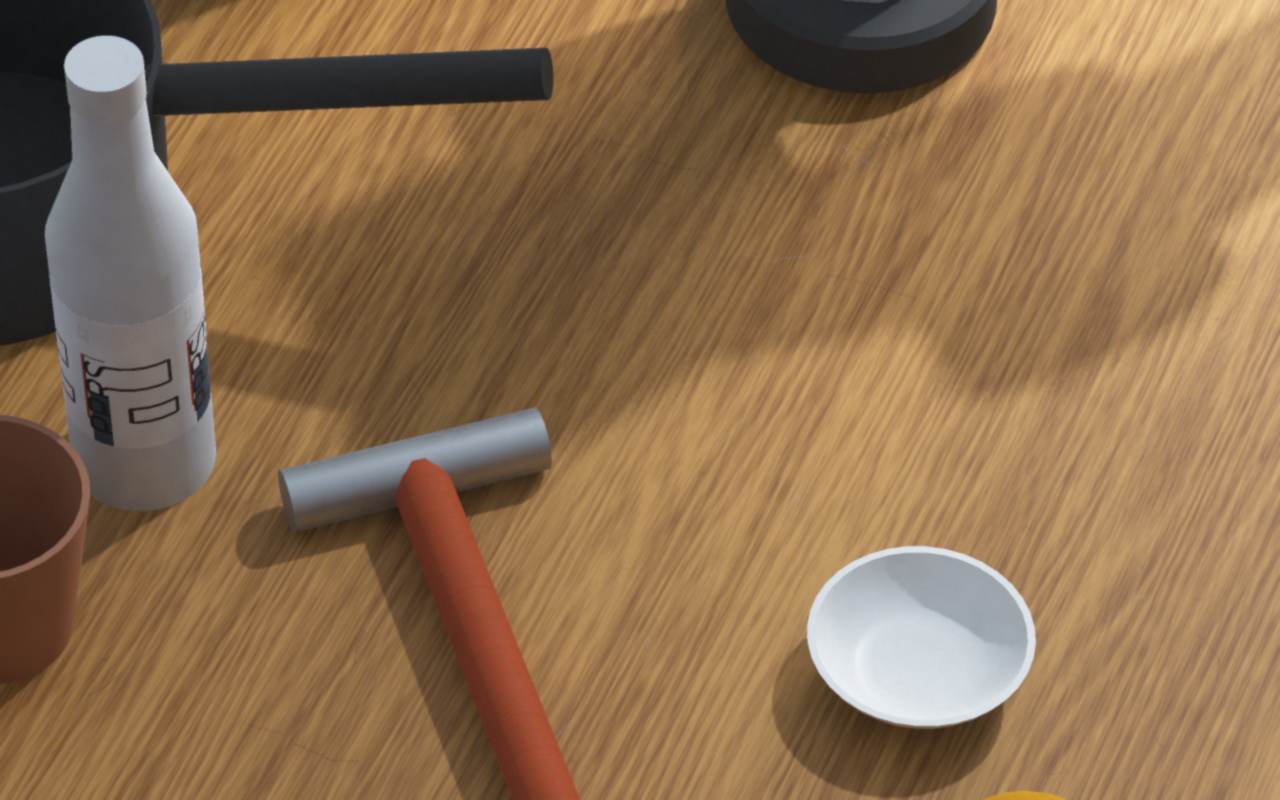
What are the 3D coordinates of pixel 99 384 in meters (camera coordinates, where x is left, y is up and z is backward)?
(0.217, 0.006, -1.947)

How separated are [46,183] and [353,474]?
6.90 inches

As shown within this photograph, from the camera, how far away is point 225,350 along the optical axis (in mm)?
2063

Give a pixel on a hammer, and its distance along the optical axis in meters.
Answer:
(453,566), 1.954 meters

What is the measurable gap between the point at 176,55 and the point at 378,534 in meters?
0.29

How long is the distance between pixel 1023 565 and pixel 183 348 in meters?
0.35

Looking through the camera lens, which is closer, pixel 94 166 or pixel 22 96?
pixel 94 166

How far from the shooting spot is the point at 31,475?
1.94m

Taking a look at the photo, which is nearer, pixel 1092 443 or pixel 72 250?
pixel 72 250

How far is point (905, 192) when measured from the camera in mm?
2128

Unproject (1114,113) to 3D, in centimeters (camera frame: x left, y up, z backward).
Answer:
(-21.1, 12.8, -216.1)

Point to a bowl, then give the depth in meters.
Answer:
(921, 636), 1.961 meters

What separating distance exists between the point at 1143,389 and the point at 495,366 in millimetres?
275

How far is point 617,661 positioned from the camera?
76.99 inches

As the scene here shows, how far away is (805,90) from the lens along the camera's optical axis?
2169 mm

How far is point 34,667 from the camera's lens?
1943 mm

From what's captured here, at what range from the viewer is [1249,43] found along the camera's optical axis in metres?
2.19

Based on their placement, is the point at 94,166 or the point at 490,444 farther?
the point at 490,444

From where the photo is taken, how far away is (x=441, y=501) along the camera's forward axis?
197.7 cm
